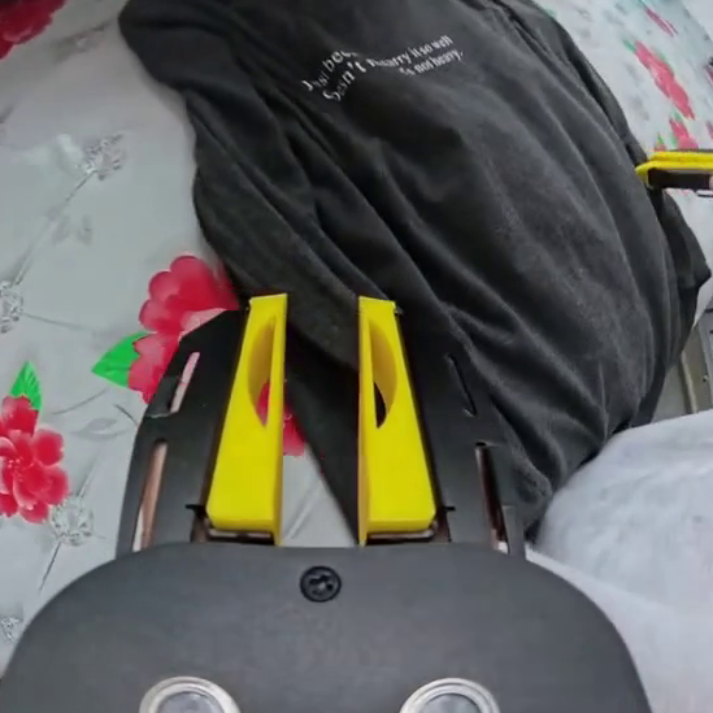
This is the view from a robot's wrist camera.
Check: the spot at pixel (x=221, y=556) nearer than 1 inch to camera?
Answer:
no
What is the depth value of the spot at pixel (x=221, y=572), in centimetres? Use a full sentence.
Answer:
From where the picture was taken, the spot at pixel (x=221, y=572) is about 5.1 centimetres away.
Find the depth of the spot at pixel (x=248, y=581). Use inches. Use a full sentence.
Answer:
Measured from the camera, the spot at pixel (x=248, y=581) is 2.0 inches away.
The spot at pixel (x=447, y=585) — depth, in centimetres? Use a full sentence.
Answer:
The estimated depth of the spot at pixel (x=447, y=585) from the camera is 5.3 centimetres.
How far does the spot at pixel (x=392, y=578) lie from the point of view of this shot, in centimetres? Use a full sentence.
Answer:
Looking through the camera, the spot at pixel (x=392, y=578) is about 5.3 centimetres away.
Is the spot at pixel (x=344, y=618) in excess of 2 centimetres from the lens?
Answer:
yes
